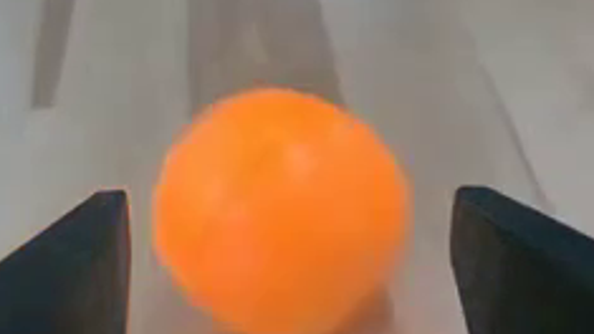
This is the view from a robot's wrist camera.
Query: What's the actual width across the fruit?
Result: Maybe 0.051 m.
